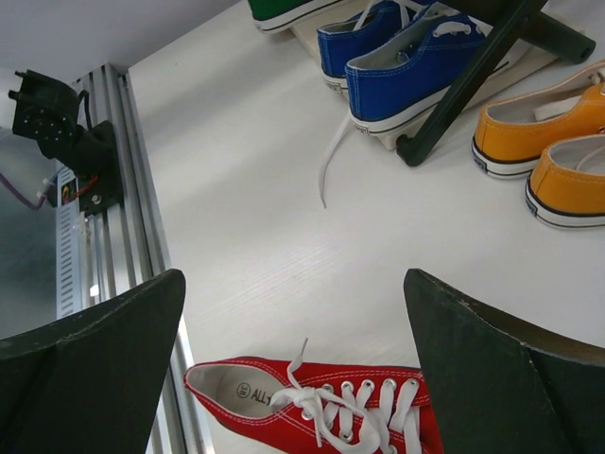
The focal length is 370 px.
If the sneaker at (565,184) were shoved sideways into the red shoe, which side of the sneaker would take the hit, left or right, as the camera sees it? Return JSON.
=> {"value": "left"}
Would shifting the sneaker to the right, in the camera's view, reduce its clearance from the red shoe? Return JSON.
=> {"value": "no"}
